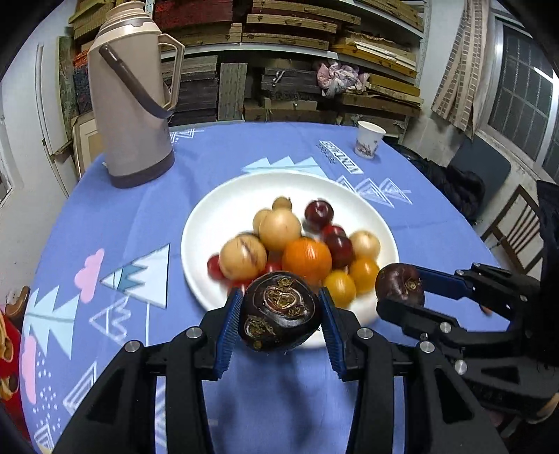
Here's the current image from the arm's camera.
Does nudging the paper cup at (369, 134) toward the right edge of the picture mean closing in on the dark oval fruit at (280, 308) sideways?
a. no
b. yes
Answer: a. no
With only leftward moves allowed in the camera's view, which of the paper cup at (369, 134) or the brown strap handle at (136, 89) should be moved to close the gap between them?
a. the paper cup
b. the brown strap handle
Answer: a. the paper cup
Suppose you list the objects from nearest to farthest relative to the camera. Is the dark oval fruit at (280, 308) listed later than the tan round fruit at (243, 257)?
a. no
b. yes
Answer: a. no
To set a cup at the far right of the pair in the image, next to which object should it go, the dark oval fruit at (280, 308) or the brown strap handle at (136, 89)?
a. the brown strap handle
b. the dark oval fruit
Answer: b. the dark oval fruit
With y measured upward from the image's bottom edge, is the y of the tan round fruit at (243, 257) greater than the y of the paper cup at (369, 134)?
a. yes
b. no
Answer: b. no
